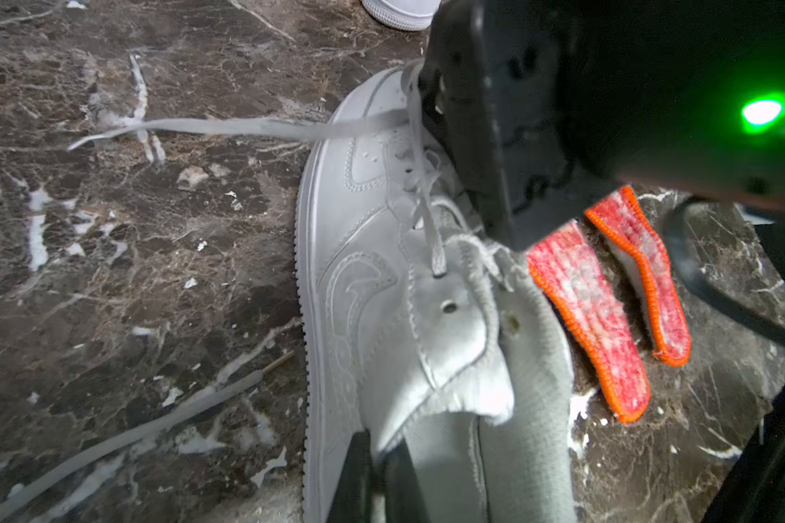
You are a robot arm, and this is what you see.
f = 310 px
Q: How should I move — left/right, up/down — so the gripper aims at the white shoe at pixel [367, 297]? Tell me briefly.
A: You'd go 1 millimetre to the left and 27 millimetres up.
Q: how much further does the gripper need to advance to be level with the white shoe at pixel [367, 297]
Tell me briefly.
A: I'd say 37 millimetres.
